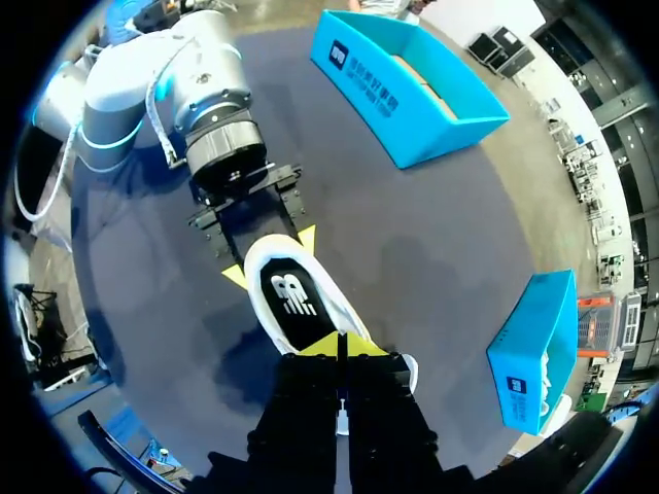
Question: does the surface at (235, 137) sit further than 20 cm away from the lens
True or false?
Answer: false

Question: Taking depth into account, what's the distance between the surface at (515, 273) and the black insole at pixel (293, 298) (cm)? A rough figure will do.
Answer: ~52 cm

Question: Measure how far the surface at (423, 237) and the surface at (235, 137) are from each other. Answer in cm. A rough figure will do.
Answer: ~31 cm

